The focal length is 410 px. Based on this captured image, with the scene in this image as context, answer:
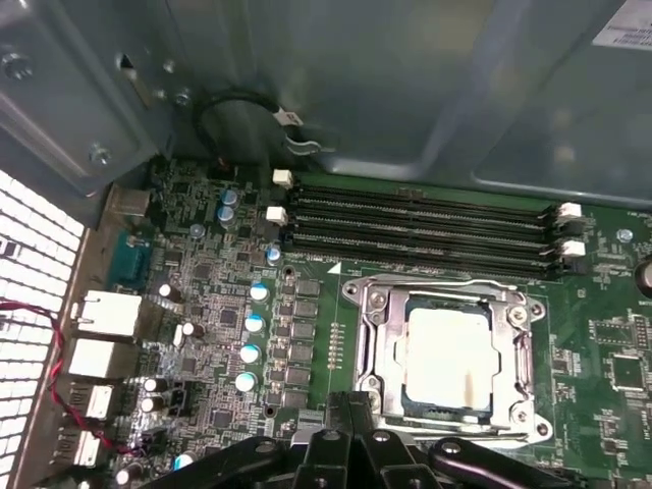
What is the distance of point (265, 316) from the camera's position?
0.652 ft

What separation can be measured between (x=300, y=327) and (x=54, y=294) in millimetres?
102

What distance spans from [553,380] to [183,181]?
0.21 metres

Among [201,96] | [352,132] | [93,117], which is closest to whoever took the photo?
[93,117]

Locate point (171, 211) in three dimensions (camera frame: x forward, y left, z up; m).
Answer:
(0.213, 0.081, 0.020)

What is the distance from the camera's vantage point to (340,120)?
0.18 m

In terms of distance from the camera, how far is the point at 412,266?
0.21 meters

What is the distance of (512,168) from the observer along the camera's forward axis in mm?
203

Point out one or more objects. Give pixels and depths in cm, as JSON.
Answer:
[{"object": "cpu", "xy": [458, 351], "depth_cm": 18.9}]

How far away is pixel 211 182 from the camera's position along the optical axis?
219mm

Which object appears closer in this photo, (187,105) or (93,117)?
(93,117)

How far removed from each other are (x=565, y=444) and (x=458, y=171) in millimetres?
141

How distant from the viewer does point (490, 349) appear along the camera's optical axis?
19.1 cm

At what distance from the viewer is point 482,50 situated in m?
0.14

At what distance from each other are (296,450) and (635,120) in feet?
0.58

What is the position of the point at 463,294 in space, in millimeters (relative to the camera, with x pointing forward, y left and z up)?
(201, -69, -22)

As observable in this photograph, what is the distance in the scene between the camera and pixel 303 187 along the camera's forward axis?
0.21 metres

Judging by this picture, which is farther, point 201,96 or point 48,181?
point 201,96
